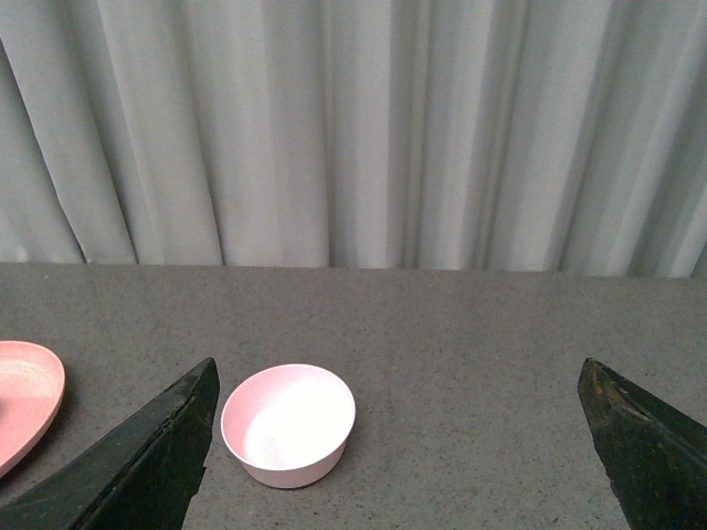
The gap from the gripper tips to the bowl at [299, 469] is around 29.7 cm.
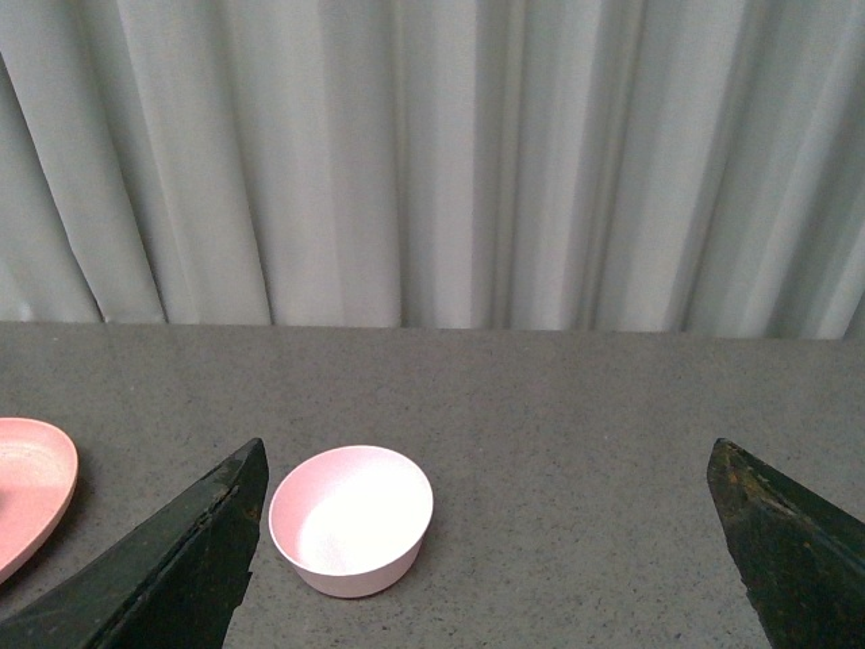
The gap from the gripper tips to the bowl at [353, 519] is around 37.3 cm.
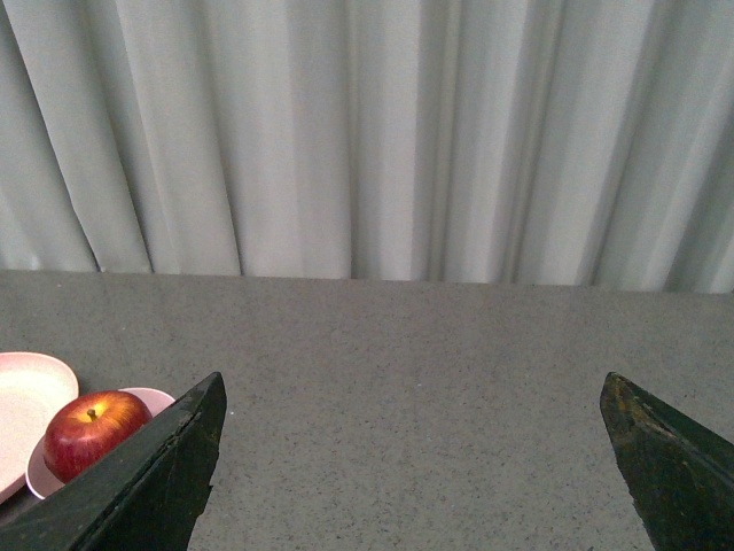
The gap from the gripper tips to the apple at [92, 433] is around 34.0 cm.
